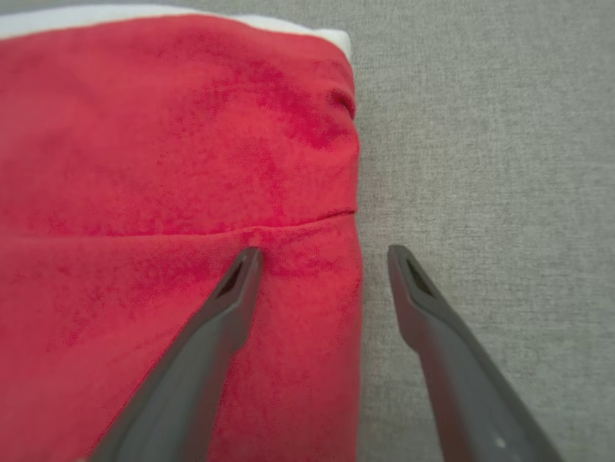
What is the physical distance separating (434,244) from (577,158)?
0.067 m

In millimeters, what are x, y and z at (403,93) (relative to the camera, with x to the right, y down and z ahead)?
(44, -63, 143)

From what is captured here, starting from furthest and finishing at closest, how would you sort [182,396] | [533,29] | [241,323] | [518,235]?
[533,29] > [518,235] > [241,323] > [182,396]

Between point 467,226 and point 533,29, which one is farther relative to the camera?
point 533,29

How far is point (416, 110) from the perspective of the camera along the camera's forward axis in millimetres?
139

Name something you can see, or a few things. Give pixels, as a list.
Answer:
- garment (126,160)

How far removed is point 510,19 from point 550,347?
149 mm

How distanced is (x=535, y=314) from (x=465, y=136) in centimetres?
7.3

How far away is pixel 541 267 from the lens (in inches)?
4.34

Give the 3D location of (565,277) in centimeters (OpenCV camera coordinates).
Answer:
(9.0, 1.6, 10.8)

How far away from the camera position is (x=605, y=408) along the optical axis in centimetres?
9.5

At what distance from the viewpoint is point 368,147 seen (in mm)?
136

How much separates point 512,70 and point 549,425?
14.0cm

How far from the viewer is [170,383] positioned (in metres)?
0.063

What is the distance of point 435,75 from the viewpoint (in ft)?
0.471

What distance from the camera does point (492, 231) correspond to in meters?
0.117

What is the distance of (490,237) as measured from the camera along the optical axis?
11.7 centimetres

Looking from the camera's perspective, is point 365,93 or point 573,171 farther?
point 365,93
